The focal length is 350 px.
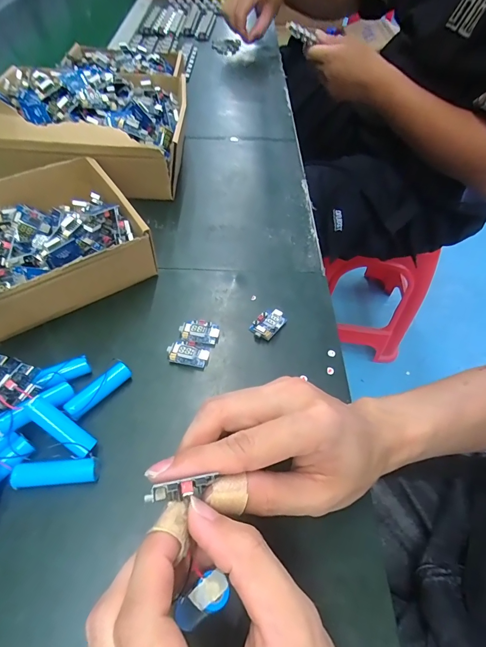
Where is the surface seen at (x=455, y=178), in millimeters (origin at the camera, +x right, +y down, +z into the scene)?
(367, -250, 602)

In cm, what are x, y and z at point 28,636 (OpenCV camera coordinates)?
(-11.2, 16.4, 18.2)

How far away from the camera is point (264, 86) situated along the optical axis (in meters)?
0.596

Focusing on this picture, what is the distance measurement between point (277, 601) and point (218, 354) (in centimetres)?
18.2

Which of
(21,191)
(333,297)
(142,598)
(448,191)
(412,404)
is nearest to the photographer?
(142,598)

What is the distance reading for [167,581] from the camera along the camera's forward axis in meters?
0.122

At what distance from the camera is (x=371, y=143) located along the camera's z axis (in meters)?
0.711

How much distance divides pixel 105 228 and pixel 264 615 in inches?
11.67

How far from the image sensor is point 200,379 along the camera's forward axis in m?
0.276

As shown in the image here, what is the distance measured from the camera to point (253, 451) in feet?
0.519

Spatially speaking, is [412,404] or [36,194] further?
[36,194]

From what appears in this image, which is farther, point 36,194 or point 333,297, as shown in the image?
point 333,297

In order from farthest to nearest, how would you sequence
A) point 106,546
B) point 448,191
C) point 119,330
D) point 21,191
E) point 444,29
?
point 448,191, point 444,29, point 21,191, point 119,330, point 106,546

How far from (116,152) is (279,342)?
251 mm

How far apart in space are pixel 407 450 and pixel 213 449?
0.132 meters

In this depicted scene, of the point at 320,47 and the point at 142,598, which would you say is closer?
the point at 142,598

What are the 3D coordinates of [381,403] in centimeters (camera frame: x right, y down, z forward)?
(9.6, 5.6, 24.2)

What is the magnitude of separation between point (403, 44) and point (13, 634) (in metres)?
0.838

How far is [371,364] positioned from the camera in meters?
1.155

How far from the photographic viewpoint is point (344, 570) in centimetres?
20.9

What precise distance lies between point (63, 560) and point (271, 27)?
0.983 m

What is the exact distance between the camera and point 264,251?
1.197 feet

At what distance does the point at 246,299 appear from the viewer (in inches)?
12.83
